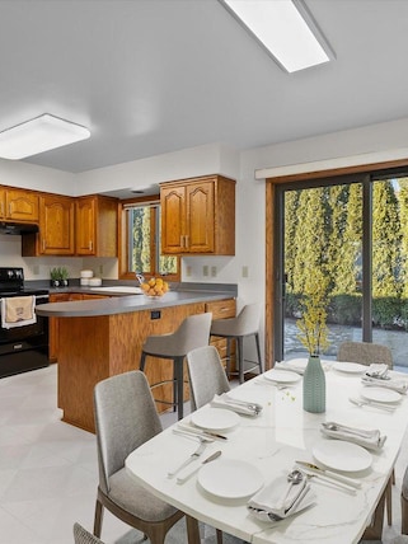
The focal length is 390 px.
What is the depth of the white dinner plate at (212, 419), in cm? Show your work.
Opposite edges: (190, 415), (239, 423)
Real size ≈ 18.5 cm
Apparent size = sqrt((239 - 190)^2 + (423 - 415)^2) = 50 px
Distance = focal length * real size / apparent size = 390 * 18.5 / 50 = 144.3 cm
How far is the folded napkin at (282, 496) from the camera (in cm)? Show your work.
Opposite edges: (250, 513), (311, 483)
Real size ≈ 16.7 cm
Apparent size = sqrt((311 - 250)^2 + (513 - 483)^2) = 68 px
Distance = focal length * real size / apparent size = 390 * 16.7 / 68 = 95.8 cm
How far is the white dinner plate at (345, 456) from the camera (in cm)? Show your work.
Opposite edges: (311, 449), (372, 464)
Real size ≈ 18.9 cm
Apparent size = sqrt((372 - 311)^2 + (464 - 449)^2) = 63 px
Distance = focal length * real size / apparent size = 390 * 18.9 / 63 = 117.0 cm
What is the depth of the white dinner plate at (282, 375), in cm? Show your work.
Opposite edges: (262, 374), (301, 379)
Real size ≈ 19.9 cm
Apparent size = sqrt((301 - 262)^2 + (379 - 374)^2) = 39 px
Distance = focal length * real size / apparent size = 390 * 19.9 / 39 = 199.0 cm
